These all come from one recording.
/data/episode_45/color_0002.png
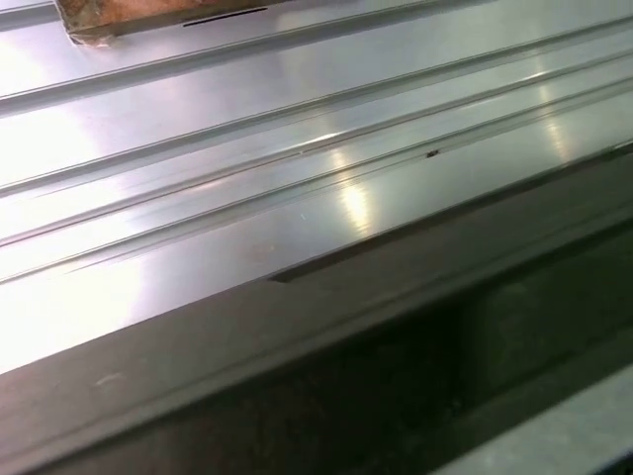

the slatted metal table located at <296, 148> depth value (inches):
8.3
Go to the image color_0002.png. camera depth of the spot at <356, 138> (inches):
8.6
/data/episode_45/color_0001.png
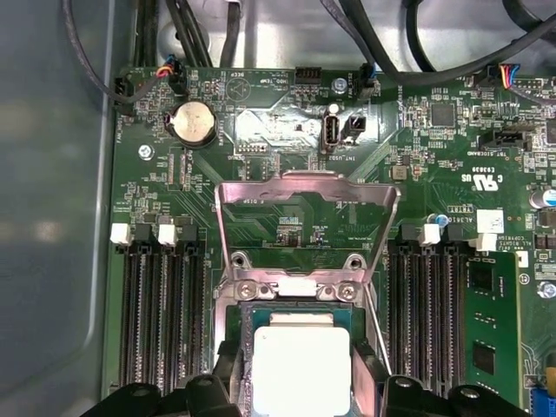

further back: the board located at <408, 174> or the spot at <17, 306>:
board located at <408, 174>
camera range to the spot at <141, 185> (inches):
6.6
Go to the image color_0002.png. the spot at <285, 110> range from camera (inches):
8.2
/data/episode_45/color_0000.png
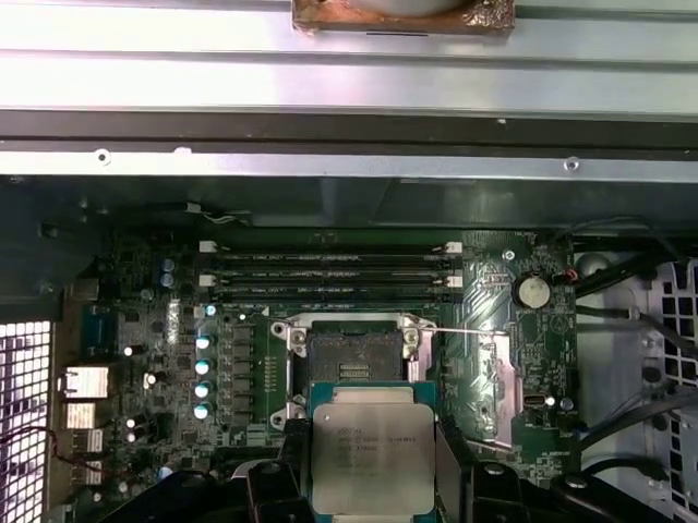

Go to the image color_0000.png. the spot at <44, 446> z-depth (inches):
8.9
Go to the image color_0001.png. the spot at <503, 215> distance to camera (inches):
6.6
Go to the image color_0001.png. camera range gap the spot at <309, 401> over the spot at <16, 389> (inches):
1.3
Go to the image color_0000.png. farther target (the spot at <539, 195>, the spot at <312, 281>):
spot at <312, 281>
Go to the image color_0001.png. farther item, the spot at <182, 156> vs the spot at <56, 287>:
spot at <182, 156>
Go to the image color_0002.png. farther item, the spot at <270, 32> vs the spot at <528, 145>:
spot at <528, 145>
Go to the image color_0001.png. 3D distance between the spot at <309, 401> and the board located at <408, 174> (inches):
4.5
